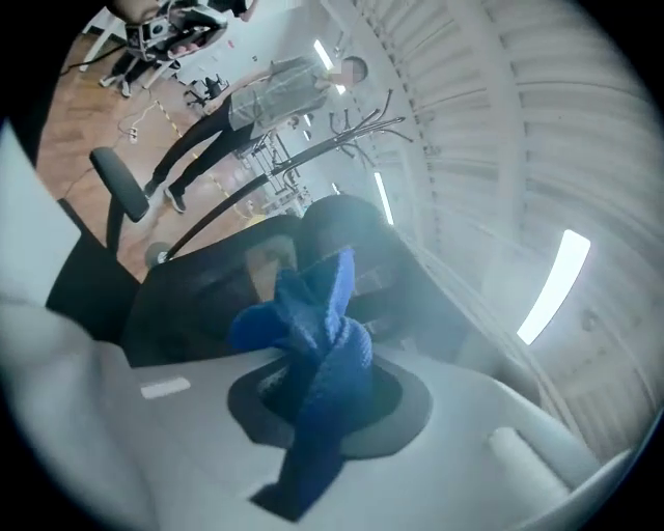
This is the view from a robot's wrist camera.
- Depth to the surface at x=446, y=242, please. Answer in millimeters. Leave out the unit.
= 2590
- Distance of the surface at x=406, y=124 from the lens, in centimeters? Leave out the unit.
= 176.3
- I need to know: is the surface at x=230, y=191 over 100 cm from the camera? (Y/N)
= Y
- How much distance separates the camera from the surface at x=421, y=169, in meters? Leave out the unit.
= 2.135
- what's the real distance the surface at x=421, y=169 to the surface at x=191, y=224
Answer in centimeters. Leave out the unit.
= 315.0
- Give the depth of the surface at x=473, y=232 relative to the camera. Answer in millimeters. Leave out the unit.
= 1819
